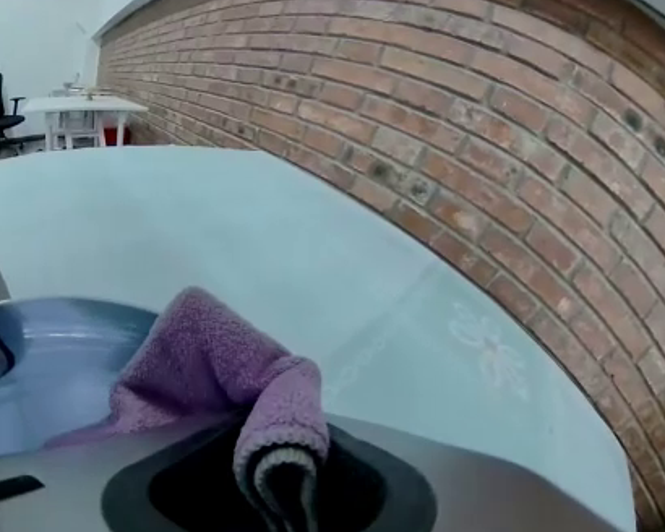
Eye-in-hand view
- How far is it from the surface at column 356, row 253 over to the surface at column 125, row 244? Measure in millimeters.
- approximately 277 millimeters
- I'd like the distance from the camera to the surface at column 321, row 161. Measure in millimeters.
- approximately 613 millimeters
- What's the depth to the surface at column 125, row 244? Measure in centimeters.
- approximately 17.6 centimeters
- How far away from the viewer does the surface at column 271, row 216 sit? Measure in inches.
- approximately 13.2 inches
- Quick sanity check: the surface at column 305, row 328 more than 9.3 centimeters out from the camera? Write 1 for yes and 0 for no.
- 1
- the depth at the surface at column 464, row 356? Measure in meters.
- approximately 0.262 meters
